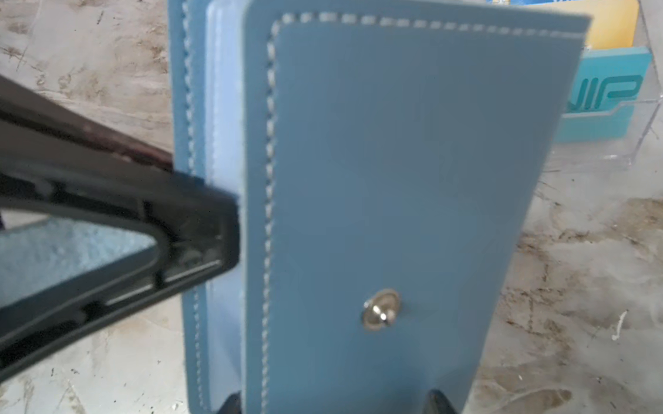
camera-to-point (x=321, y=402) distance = 86 mm
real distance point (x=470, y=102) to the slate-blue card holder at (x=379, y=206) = 24 mm
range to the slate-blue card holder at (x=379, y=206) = 71 mm
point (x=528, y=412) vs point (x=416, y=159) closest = point (x=416, y=159)
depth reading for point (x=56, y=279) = 75 mm
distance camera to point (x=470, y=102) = 69 mm
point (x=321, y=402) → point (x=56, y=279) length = 57 mm
